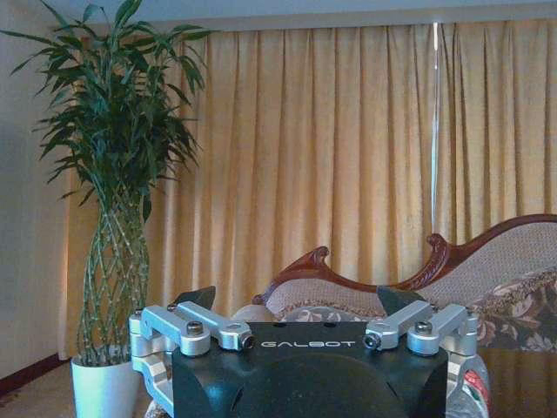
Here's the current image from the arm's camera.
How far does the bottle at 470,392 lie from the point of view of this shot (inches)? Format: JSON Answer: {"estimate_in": 11.0}
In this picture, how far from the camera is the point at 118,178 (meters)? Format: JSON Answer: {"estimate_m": 1.625}
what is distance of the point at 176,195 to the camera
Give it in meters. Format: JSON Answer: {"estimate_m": 2.313}
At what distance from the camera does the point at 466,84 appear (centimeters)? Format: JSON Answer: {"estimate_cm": 217.9}
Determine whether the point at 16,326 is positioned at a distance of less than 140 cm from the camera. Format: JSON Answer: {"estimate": false}
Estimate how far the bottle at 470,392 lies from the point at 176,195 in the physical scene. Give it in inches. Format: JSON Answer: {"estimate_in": 87.6}
